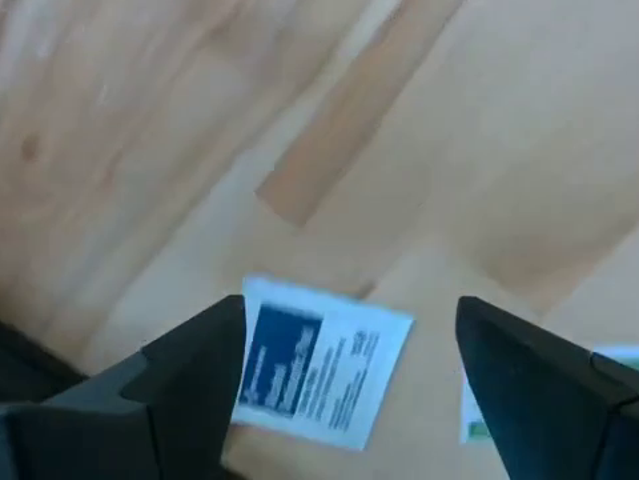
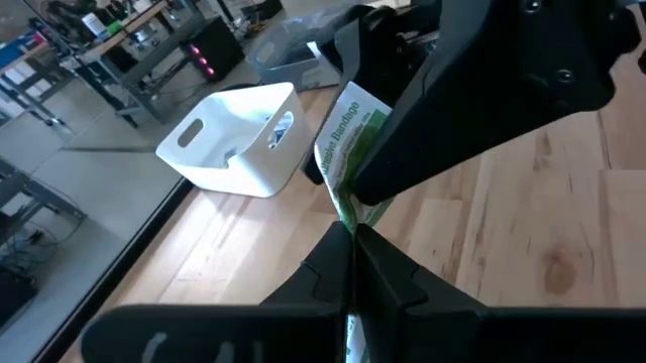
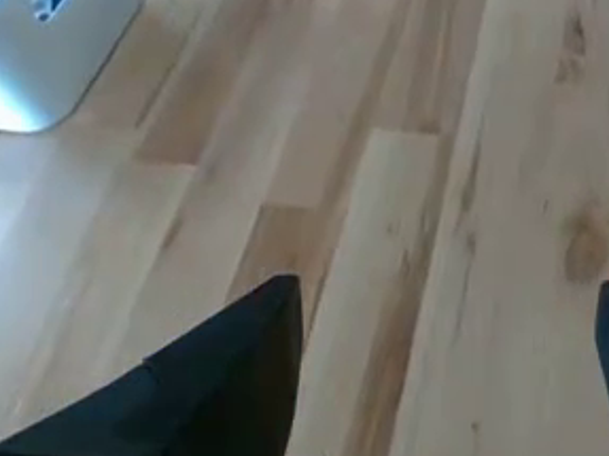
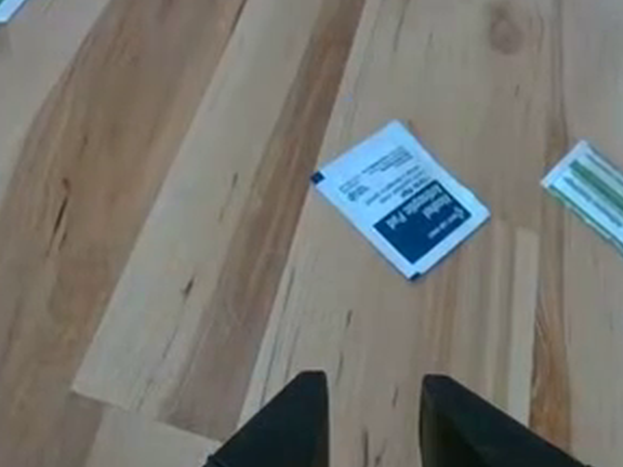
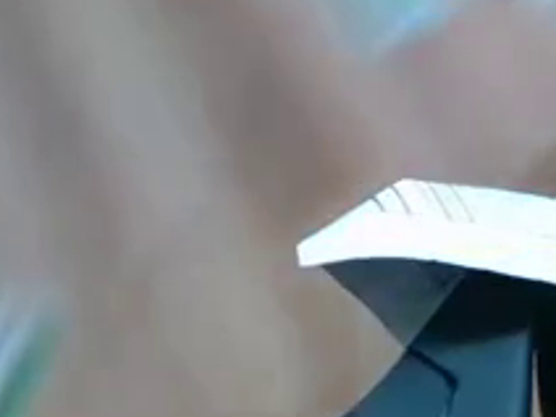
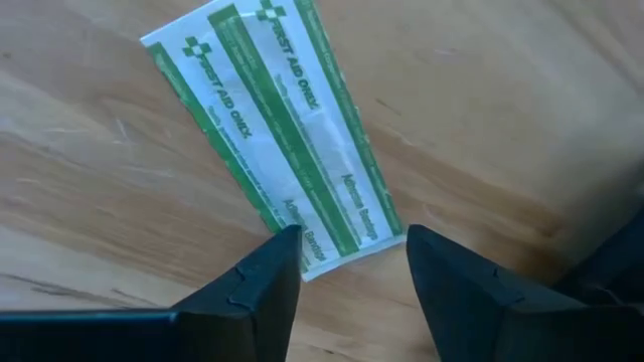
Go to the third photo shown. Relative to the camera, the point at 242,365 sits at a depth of 7.7 cm.
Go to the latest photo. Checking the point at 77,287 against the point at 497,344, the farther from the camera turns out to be the point at 77,287.
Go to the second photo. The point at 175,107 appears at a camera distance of 350.2 cm.
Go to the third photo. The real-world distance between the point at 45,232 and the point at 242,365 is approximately 31.5 cm.
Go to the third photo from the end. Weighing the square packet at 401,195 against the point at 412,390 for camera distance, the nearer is the point at 412,390.
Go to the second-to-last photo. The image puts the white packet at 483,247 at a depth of 9.3 cm.
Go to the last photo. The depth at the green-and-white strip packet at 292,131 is 9.2 cm.
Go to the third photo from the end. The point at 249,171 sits 23.4 cm from the camera.
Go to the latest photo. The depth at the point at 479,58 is 8.9 cm.
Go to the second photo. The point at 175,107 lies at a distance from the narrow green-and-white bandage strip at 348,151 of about 385.3 cm.
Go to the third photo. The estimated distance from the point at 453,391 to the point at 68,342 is 17.4 cm.
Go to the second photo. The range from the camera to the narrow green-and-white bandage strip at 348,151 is 10.5 cm.
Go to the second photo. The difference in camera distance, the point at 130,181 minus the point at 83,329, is 234.1 cm.
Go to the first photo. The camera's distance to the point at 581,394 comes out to 6.5 cm.
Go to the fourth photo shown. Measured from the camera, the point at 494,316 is 23.3 cm away.
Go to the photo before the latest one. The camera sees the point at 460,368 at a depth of 7.1 cm.
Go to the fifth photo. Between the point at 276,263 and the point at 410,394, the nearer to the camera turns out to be the point at 410,394.
